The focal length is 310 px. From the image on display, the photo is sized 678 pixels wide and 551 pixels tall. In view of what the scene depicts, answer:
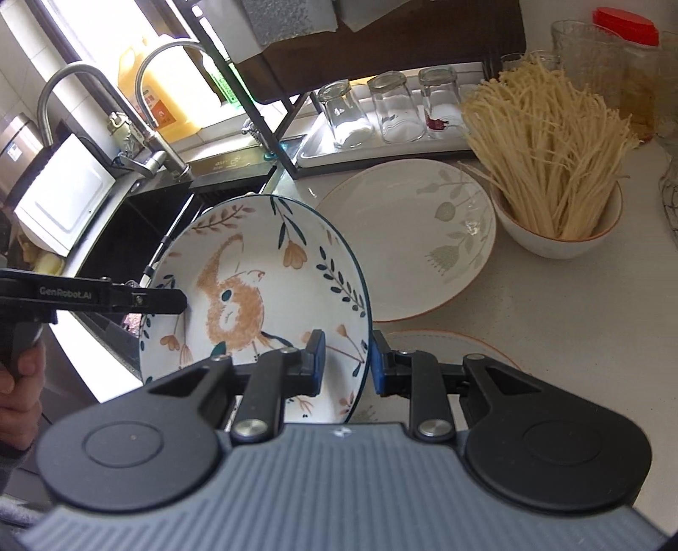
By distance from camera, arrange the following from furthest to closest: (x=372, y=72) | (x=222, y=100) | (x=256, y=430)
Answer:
(x=222, y=100), (x=372, y=72), (x=256, y=430)

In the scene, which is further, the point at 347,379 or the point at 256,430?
the point at 347,379

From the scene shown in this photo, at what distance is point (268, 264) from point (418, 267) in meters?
0.148

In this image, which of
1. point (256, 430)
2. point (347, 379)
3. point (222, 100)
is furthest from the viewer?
point (222, 100)

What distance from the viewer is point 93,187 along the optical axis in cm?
78.8

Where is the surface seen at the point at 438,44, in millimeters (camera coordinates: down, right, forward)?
(-266, 117, 307)

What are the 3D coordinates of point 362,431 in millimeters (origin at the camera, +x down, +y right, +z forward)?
(34, 4, 55)

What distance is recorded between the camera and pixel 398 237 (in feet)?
1.007

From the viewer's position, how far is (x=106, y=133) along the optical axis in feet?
2.772

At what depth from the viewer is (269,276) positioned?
0.181m

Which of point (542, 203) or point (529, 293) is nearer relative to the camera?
point (542, 203)

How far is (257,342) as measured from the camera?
0.171 metres

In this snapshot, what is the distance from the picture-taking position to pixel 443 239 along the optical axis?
284mm

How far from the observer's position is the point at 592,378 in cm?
17.0

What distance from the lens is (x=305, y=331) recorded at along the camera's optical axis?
0.161 m

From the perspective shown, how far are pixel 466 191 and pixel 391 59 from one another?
0.692 feet

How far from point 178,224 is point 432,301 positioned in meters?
0.528

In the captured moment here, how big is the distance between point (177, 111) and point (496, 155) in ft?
2.241

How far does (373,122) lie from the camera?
1.427 ft

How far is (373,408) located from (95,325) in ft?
1.843

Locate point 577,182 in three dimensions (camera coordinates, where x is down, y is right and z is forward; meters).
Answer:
(-0.059, 0.177, 0.183)

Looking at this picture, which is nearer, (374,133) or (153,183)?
(374,133)

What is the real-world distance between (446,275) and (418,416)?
214 mm
